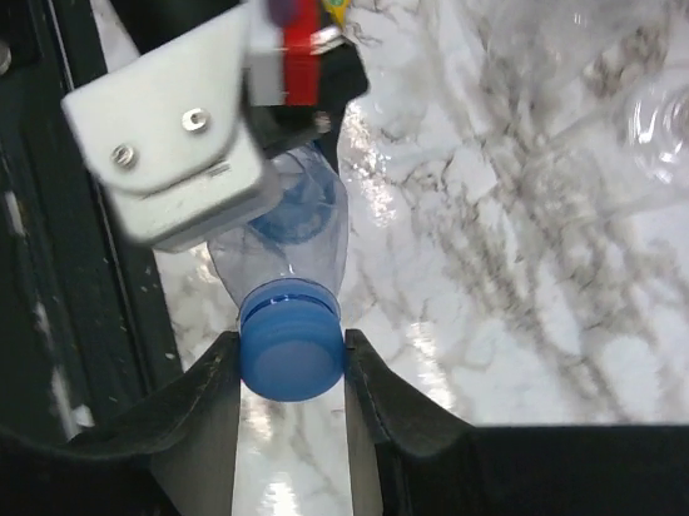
Would light from a torch held at the plain blue cap at (292, 341) have to travel left or right across the picture to reach the bottle at (615, 153)?
[A] left
[B] right
B
For a time-of-flight sensor at the lens, would the plain blue cap at (292, 341) or the bottle at (615, 153) return its echo earlier? Pick the bottle at (615, 153) or the plain blue cap at (292, 341).
[A] the bottle
[B] the plain blue cap
B
If the plain blue cap at (292, 341) should be pushed toward the bottle at (615, 153), do the fingers go on its left or right side in the camera image?
[A] left
[B] right
A
In top-left-origin pixel coordinates, is the y of the bottle at (615, 153) minus the y of the plain blue cap at (292, 341) positive or negative?
[A] negative
[B] positive
A
